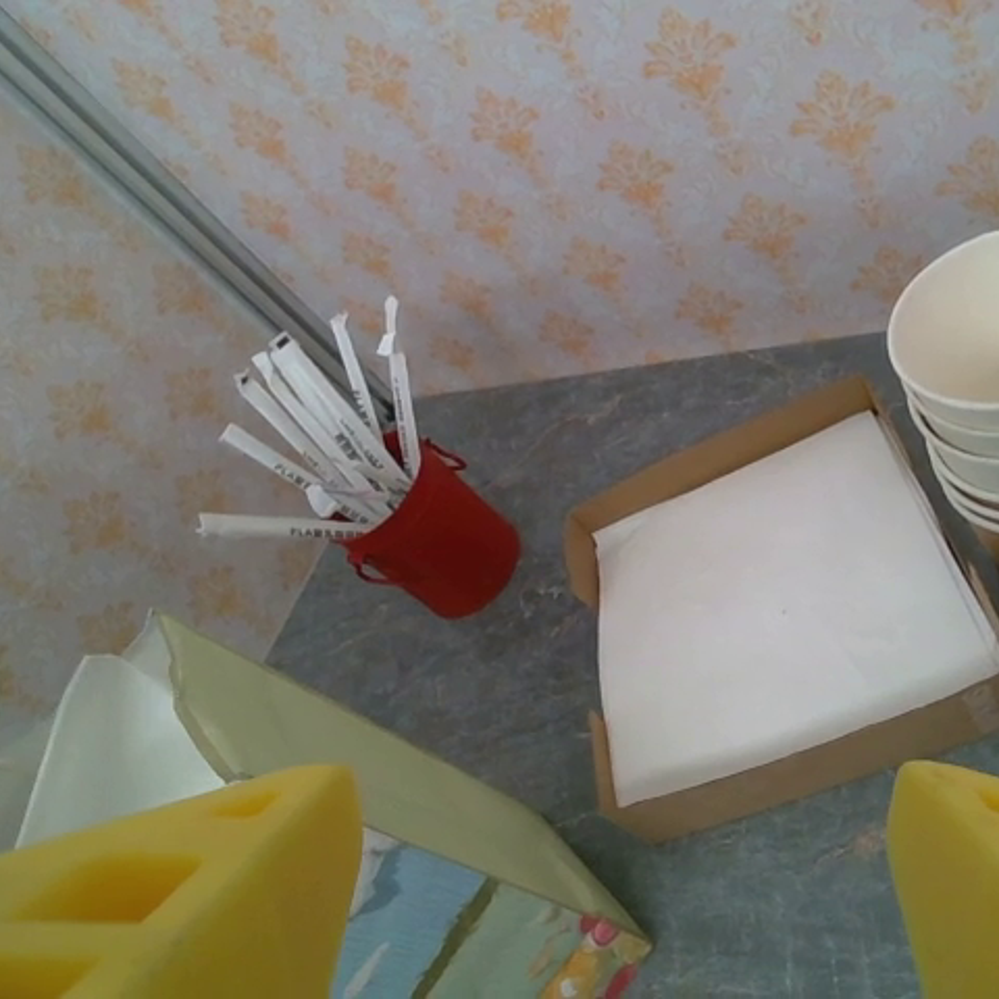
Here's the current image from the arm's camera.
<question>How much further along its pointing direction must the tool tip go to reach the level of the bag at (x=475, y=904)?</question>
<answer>13.8 cm.</answer>
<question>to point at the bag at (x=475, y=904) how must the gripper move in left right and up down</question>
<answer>Left: 5.5 cm, then down: 20.1 cm.</answer>
